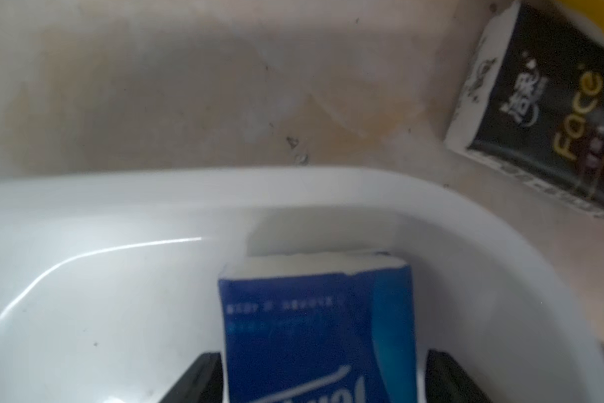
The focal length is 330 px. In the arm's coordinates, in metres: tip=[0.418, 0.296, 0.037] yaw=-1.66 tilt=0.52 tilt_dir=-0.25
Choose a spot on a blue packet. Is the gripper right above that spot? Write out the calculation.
Blue packet: pixel (327, 390)
Spot straight below the gripper: (311, 374)
Gap right in the image ≈ 0.002 m
Gap up in the image ≈ 0.005 m (as if seen from straight overhead; perspective puts the point's pixel below the landing spot)
Image right, in the arm's axes = (cos(yaw), sin(yaw)) = (cos(-1.66), sin(-1.66)) = (-0.089, -0.996)
Image up, in the arm's axes = (-sin(yaw), cos(yaw)) = (0.996, -0.089)
Move = gap right · image right + gap up · image up = 0.002 · (-0.089, -0.996) + 0.005 · (0.996, -0.089) = (0.005, -0.002) m
Goal = tip + move = (0.418, 0.296) + (0.005, -0.002) = (0.423, 0.294) m
Distance to move = √(0.005² + (-0.002)²) = 0.005 m
Lined up (within 0.02 m)? 0.005 < 0.02, so yes
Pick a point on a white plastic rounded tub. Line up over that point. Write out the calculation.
White plastic rounded tub: pixel (22, 305)
Spot straight below the gripper: (311, 374)
Gap right in the image ≈ -0.090 m
Gap up in the image ≈ 0.015 m
Image right, in the arm's axes = (cos(yaw), sin(yaw)) = (cos(-1.66), sin(-1.66)) = (-0.089, -0.996)
Image up, in the arm's axes = (-sin(yaw), cos(yaw)) = (0.996, -0.089)
Move = gap right · image right + gap up · image up = -0.090 · (-0.089, -0.996) + 0.015 · (0.996, -0.089) = (0.023, 0.088) m
Goal = tip + move = (0.418, 0.296) + (0.023, 0.088) = (0.441, 0.384) m
Distance to move = √(0.023² + 0.088²) = 0.091 m
Lined up already (within 0.02 m)? 0.091 ≥ 0.02, so no
